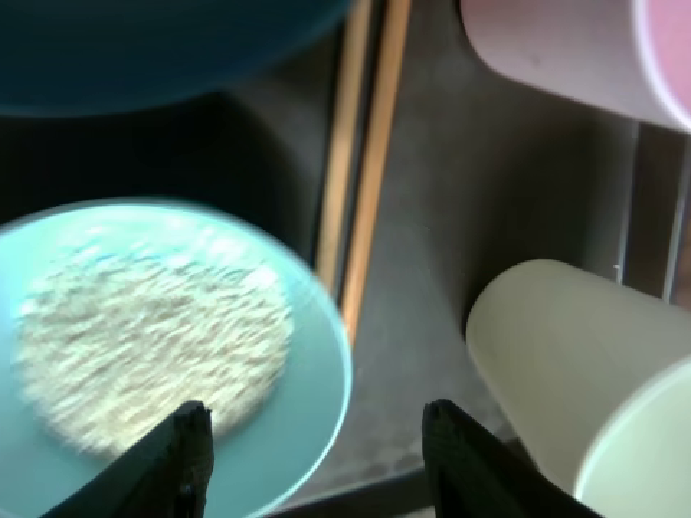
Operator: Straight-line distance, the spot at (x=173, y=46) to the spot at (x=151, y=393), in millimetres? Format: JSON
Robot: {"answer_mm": 120}
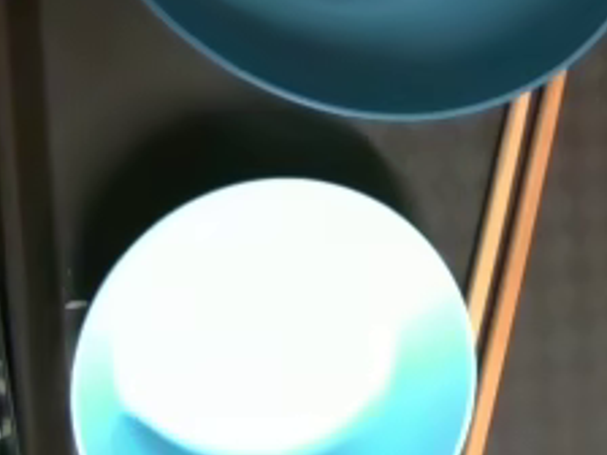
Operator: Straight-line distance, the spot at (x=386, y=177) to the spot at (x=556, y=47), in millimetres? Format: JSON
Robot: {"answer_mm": 74}
